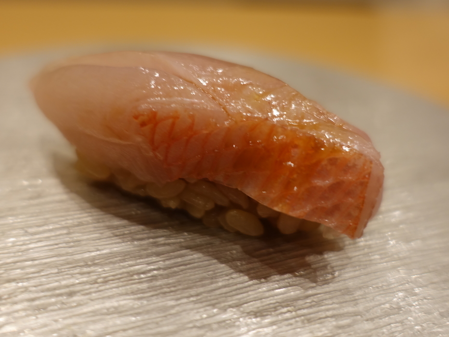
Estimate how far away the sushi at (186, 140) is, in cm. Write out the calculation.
Edges: (32, 80), (382, 178)
Physical size ≈ 8.7 cm
Size in the image = √((382 - 32)² + (178 - 80)²) = 363 px
Focal length ≈ 390 px
Depth = focal length × physical size / size in the image = 390 × 8.7 / 363 = 9.3 cm
